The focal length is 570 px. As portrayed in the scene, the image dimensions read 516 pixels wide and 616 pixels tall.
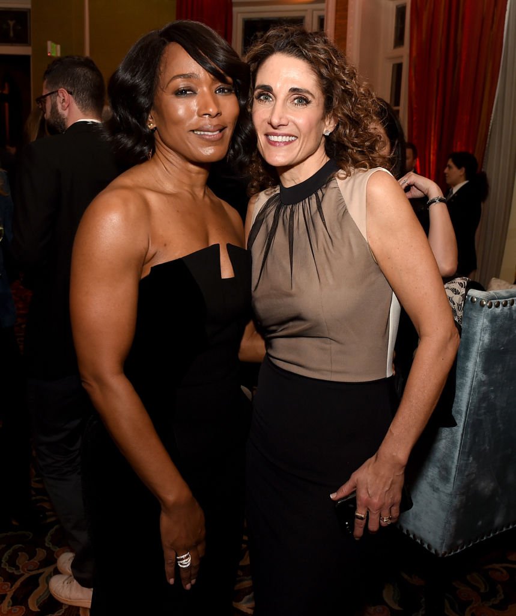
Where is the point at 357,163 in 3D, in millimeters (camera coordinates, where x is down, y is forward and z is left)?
(-345, 1369, -238)

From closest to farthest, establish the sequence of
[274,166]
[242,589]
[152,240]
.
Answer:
[152,240] < [274,166] < [242,589]

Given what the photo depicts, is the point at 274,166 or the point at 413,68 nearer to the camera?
the point at 274,166

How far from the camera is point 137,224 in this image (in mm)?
1224

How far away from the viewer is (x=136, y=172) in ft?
4.48

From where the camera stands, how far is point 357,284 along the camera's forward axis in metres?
1.30

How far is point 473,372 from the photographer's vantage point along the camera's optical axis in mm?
1789

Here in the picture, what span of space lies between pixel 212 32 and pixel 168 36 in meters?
0.11

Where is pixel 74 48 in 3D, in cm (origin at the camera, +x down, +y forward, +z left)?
(-346, 762, 245)

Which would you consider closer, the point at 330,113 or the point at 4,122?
the point at 330,113

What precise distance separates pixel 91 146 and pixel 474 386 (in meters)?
1.57

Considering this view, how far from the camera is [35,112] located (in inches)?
102

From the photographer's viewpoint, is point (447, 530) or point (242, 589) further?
point (242, 589)

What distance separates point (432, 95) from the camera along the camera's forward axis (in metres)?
5.69

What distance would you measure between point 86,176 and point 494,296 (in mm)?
1440

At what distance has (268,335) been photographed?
1.50 meters

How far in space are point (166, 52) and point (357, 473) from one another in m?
1.10

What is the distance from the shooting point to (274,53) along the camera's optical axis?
4.58ft

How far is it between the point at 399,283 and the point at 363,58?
560cm

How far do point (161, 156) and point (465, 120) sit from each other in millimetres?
4800

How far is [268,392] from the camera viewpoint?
149 cm

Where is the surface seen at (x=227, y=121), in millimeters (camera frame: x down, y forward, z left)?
(-469, 1435, 76)

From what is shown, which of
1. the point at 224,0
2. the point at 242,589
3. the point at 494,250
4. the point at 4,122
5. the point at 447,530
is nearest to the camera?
the point at 447,530
